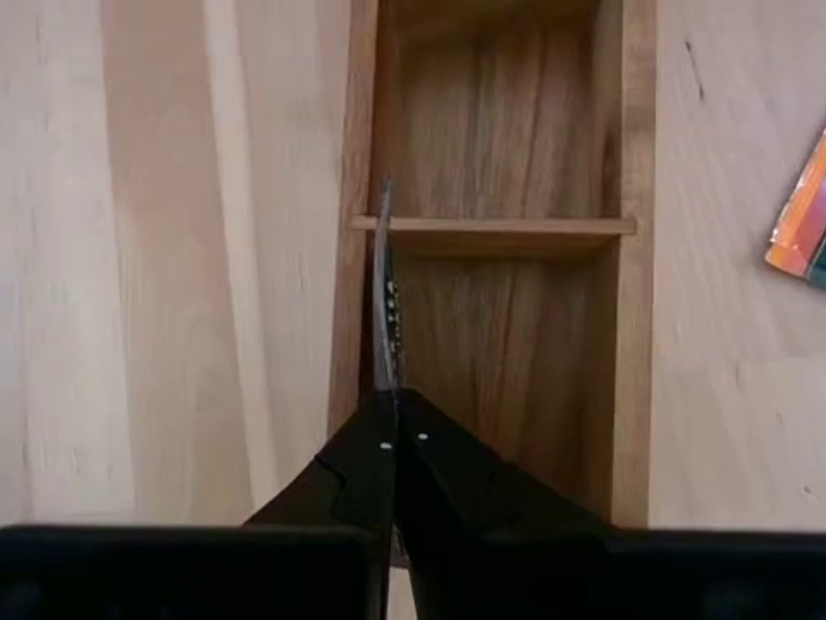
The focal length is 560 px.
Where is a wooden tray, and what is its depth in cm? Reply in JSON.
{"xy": [501, 86], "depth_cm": 18.6}
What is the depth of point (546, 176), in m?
0.180
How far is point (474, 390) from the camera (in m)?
0.172
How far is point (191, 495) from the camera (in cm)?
20.6
